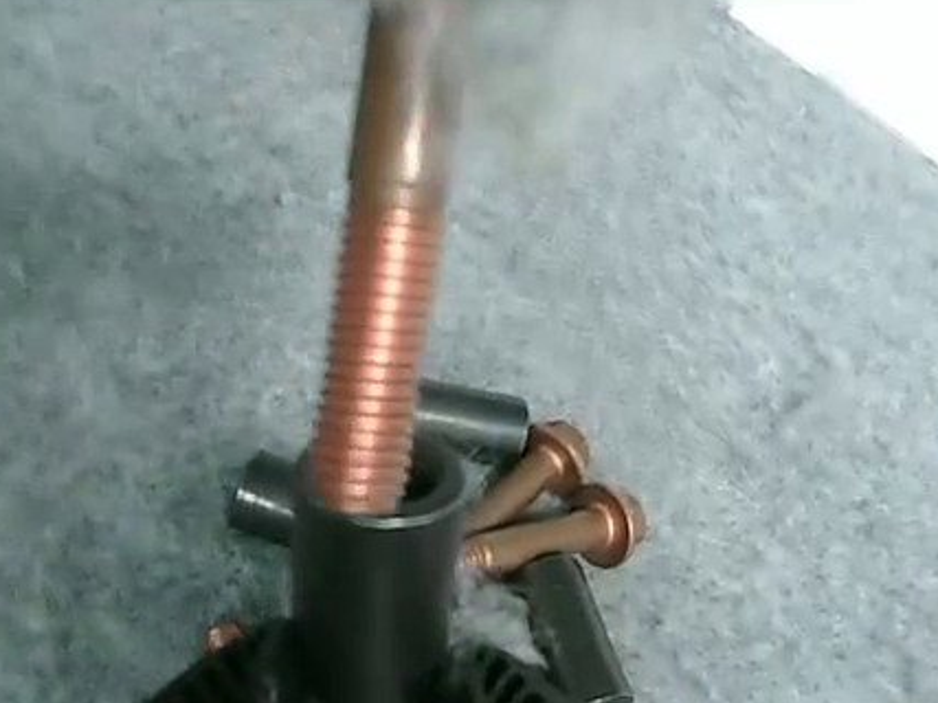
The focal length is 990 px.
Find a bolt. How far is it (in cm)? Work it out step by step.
Pixel: (385, 264)
Endpoints: (342, 244), (440, 257)
Size in pixels = sqrt((440 - 342)**2 + (257 - 244)**2) = 99 px
Real size ~ 1.0 cm
Distance from the camera = focal length * real size / size in pixels = 990 * 1.0 / 99 = 10.0 cm
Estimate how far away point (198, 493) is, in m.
0.204
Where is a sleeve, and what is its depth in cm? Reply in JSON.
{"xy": [363, 596], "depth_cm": 10.9}
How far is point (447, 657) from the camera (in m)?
0.122
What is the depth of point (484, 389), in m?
0.227
